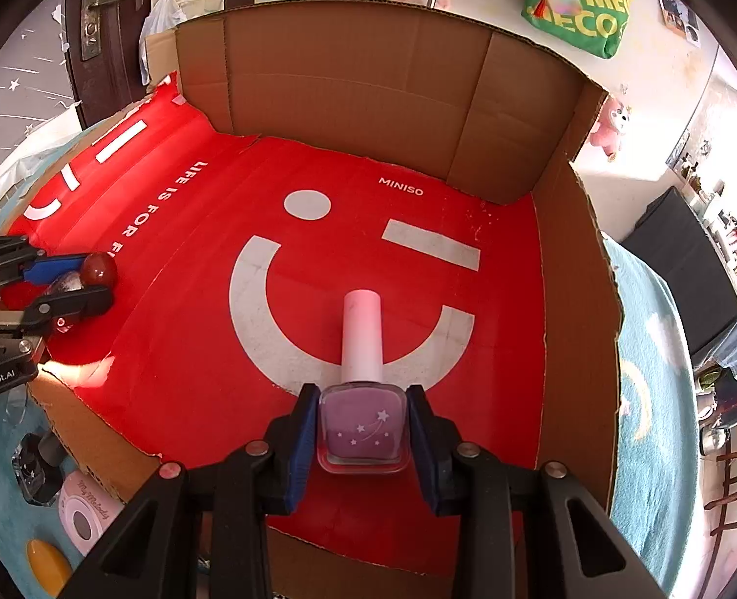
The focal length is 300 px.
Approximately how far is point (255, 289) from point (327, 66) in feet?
0.579

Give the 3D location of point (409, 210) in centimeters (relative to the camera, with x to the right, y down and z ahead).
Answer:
(2.9, -6.3, 20.5)

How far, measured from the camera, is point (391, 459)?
0.097 meters

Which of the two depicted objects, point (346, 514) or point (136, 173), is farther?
point (136, 173)

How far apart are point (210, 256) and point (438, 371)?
14.2 centimetres

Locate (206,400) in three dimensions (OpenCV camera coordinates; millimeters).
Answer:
(-73, 45, 115)

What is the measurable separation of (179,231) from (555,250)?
0.232m

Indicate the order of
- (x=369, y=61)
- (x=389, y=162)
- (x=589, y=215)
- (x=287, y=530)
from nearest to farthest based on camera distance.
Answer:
(x=287, y=530), (x=589, y=215), (x=369, y=61), (x=389, y=162)

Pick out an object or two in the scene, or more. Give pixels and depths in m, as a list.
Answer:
- purple polish bottle [361, 428]: 0.100 m

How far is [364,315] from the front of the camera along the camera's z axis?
0.431ft

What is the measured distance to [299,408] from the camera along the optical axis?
0.314 feet

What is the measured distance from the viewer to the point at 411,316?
157 millimetres

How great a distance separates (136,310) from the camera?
13.2 centimetres

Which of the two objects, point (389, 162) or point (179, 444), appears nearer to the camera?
point (179, 444)

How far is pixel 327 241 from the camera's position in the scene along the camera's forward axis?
0.585ft

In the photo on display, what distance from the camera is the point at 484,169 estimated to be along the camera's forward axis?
203 millimetres

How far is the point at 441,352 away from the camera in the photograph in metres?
0.147

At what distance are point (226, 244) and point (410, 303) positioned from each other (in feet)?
0.377
